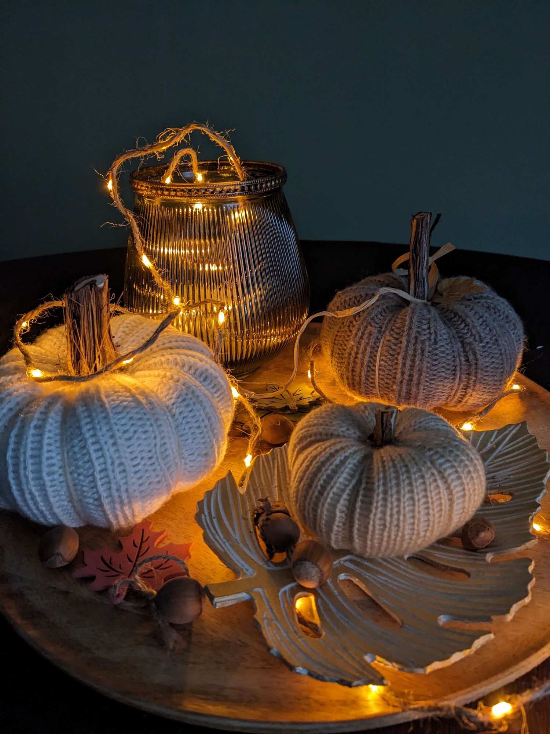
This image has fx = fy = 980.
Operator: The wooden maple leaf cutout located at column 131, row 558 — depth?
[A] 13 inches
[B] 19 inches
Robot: [B] 19 inches
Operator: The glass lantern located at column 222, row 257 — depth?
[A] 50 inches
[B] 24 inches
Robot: [B] 24 inches
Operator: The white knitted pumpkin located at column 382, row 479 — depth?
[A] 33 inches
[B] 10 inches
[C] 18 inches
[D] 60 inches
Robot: [C] 18 inches
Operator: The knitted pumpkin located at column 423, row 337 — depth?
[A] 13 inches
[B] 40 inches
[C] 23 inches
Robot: [C] 23 inches
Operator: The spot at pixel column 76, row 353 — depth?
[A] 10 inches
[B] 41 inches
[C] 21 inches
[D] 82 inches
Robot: [C] 21 inches
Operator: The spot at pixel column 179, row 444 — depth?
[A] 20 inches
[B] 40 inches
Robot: [A] 20 inches
